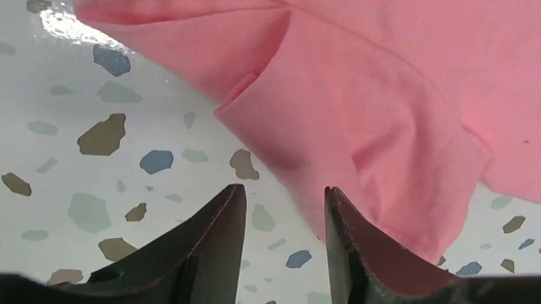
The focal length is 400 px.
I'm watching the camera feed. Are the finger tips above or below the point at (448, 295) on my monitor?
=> The finger tips appear above the point at (448, 295) in the picture.
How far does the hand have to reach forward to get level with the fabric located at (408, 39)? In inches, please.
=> Estimated 2.9 inches.
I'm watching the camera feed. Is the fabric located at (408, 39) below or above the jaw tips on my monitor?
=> The fabric located at (408, 39) appears above the jaw tips in the photo.
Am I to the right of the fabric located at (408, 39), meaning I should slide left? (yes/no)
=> No
